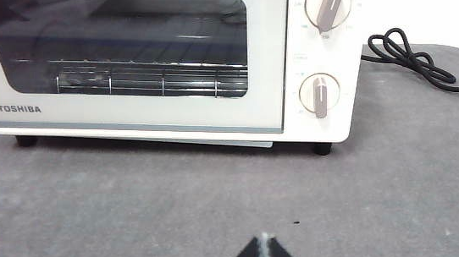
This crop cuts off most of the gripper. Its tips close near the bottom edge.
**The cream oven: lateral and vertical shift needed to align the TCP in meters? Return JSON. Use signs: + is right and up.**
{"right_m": -0.062, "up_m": 0.027}

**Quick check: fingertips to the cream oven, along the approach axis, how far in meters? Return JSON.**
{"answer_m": 0.236}

